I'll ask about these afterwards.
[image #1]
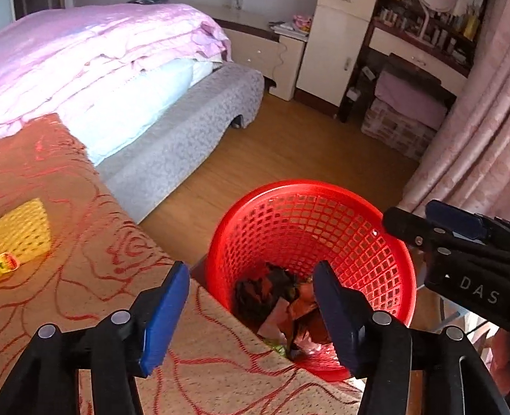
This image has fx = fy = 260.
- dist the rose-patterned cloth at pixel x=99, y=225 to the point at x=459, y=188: 88 centimetres.
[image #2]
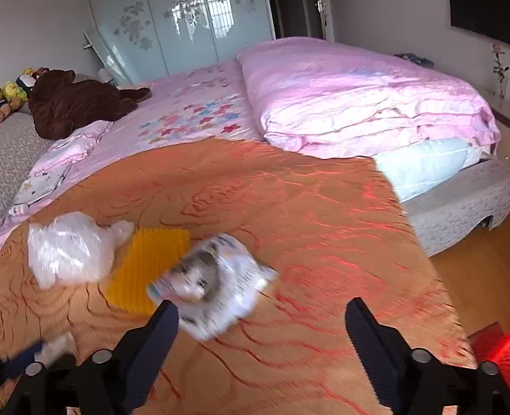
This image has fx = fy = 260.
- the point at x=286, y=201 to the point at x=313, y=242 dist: 6 centimetres.
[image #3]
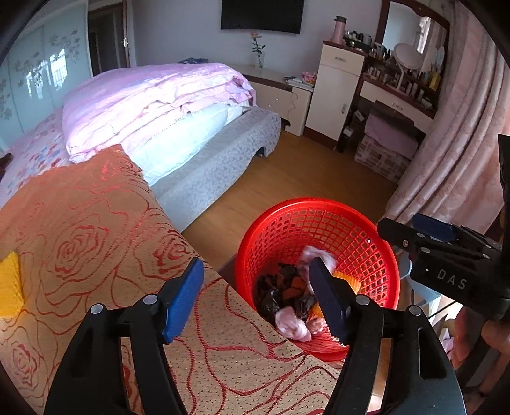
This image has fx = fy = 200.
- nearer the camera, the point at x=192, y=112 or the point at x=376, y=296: The point at x=376, y=296.
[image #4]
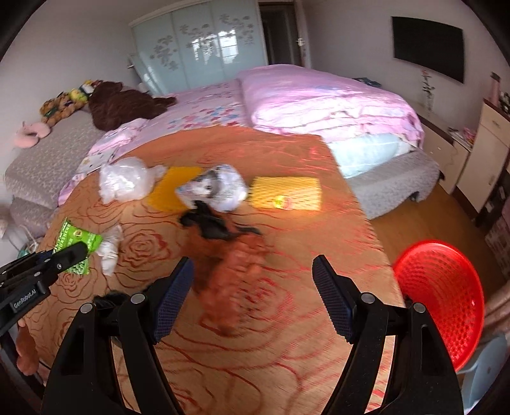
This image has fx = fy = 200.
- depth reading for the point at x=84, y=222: 26 centimetres.
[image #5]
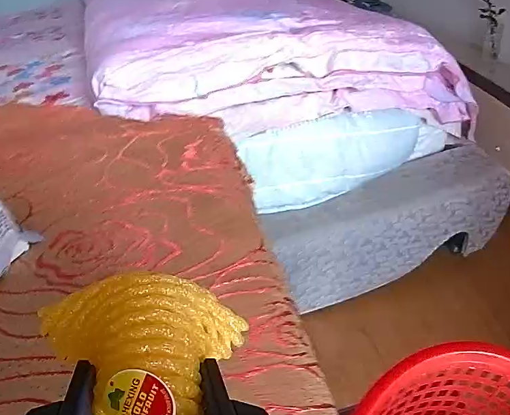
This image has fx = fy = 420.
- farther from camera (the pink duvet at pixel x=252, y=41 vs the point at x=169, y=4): The point at x=169, y=4.
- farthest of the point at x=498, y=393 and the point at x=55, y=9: The point at x=55, y=9.
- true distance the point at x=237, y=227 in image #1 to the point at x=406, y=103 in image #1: 140 centimetres.
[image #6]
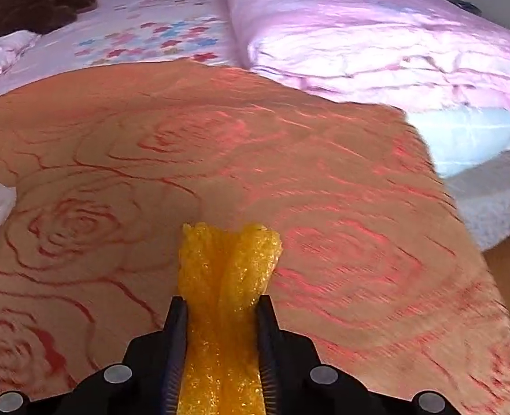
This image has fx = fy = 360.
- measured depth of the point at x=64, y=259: 18 centimetres.
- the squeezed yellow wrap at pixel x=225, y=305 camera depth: 11 centimetres.
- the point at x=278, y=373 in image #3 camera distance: 10 centimetres.
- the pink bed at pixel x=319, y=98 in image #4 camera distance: 63 centimetres.
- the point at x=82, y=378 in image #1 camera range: 10 centimetres.
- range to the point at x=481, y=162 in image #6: 76 centimetres.
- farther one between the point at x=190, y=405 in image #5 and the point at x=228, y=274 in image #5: The point at x=228, y=274 in image #5.
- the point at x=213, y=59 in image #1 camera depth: 94 centimetres.
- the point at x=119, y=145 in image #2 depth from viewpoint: 93 centimetres.
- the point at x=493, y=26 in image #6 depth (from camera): 74 centimetres.
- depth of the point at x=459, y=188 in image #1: 63 centimetres.
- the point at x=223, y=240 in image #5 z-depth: 25 centimetres.
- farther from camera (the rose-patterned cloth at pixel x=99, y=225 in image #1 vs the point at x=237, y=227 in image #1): The point at x=237, y=227 in image #1.
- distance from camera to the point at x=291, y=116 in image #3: 140 centimetres.
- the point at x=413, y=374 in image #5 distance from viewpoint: 24 centimetres.
